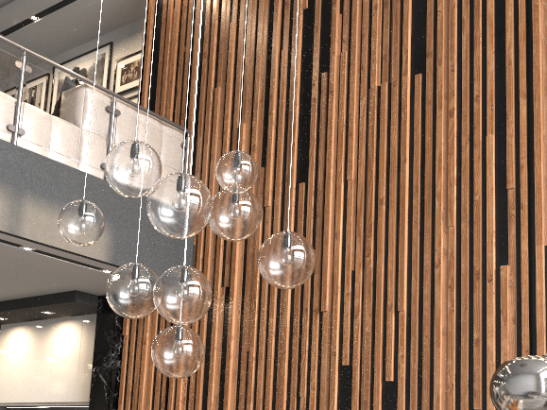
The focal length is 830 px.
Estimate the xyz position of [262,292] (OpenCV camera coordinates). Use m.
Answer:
(-0.08, 0.65, 6.14)

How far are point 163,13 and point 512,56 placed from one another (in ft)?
11.4

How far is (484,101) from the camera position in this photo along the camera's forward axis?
5.51 metres

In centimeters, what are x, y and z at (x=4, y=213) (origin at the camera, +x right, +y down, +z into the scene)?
(-174, 6, 529)

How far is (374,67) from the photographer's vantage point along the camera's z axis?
6.09 metres

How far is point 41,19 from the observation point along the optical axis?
8.86 meters

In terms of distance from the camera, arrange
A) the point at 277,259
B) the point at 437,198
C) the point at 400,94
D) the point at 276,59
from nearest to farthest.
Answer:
the point at 277,259, the point at 437,198, the point at 400,94, the point at 276,59

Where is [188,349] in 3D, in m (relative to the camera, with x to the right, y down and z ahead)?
(-0.37, 0.62, 3.53)

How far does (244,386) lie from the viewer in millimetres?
6000

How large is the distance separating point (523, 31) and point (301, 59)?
68.9 inches

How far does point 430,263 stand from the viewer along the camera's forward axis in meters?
5.39

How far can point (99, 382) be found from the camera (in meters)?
6.78

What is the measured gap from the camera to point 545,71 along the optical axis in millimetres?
5311

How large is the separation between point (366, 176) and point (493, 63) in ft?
3.55

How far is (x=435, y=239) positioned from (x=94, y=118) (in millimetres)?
2635

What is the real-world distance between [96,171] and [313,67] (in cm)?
181

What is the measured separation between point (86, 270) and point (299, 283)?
3226mm

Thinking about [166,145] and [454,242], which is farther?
[166,145]

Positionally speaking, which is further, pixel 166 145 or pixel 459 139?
pixel 166 145

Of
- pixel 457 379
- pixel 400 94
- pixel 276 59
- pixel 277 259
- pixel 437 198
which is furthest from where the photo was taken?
pixel 276 59

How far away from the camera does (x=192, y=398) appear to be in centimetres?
627

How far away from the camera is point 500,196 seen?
5.25m

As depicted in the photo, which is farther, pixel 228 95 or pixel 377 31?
pixel 228 95
